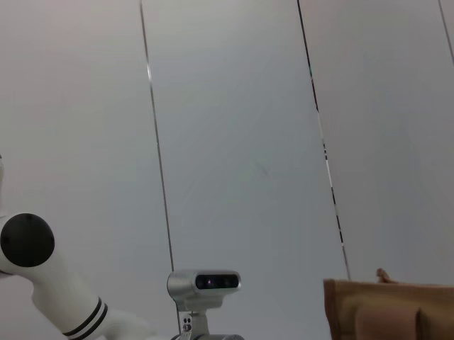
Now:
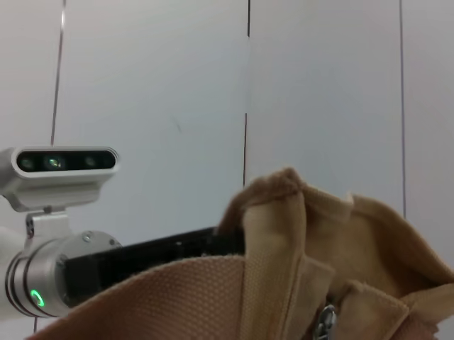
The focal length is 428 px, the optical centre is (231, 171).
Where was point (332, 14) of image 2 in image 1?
[383, 44]
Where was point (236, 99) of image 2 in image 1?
[312, 135]
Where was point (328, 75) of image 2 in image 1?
[392, 100]
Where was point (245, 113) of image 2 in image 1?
[323, 145]
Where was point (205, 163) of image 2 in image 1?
[296, 199]
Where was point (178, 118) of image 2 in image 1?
[264, 166]
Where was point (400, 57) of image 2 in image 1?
out of view
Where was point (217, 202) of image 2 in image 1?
[315, 232]
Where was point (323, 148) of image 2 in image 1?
[403, 169]
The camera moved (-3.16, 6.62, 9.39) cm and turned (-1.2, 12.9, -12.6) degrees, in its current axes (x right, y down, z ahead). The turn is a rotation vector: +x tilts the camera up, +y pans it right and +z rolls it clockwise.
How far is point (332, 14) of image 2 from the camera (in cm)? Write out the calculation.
Same point in image 1: (383, 44)
Lens distortion: small
Without the rotation = (383, 44) rotated by (1.2, -12.9, 12.6) degrees = (305, 66)
Parallax in y = 66 - 14 = 52 px
Pixels from centre = 66 - 171 = -105 px
Depth = (focal length * move down - pixels from centre * move ahead) / parallax = (428 * 6.62 - (-105) * 9.39) / 52 = (2833.36 - (-985.95)) / 52 = 3819.31 / 52 = 73.4 cm
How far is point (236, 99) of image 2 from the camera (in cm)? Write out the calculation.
Same point in image 1: (312, 135)
Lens distortion: small
Without the rotation = (312, 135) rotated by (1.2, -12.9, 12.6) degrees = (222, 135)
Parallax in y = 135 - 99 = 36 px
Pixels from centre = 135 - 171 = -36 px
Depth = (focal length * move down - pixels from centre * move ahead) / parallax = (428 * 6.62 - (-36) * 9.39) / 36 = (2833.36 - (-338.04)) / 36 = 3171.4 / 36 = 88.1 cm
